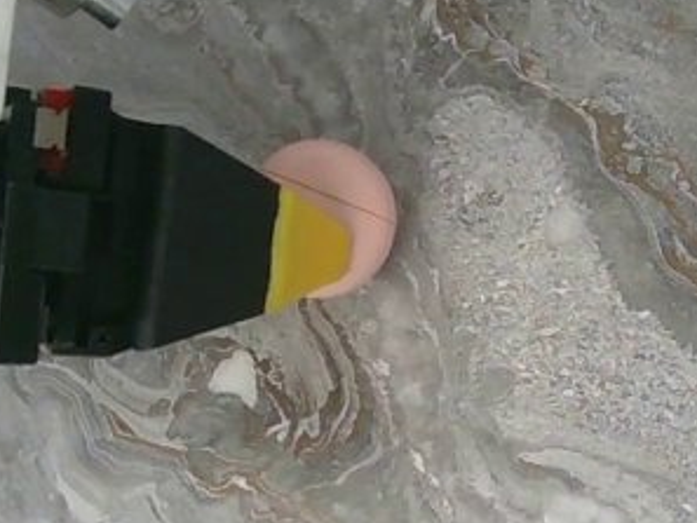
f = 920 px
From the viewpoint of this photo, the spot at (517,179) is 30.0 centimeters away.
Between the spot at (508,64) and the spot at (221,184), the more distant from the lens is the spot at (508,64).
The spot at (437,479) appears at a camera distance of 28.3 centimeters.
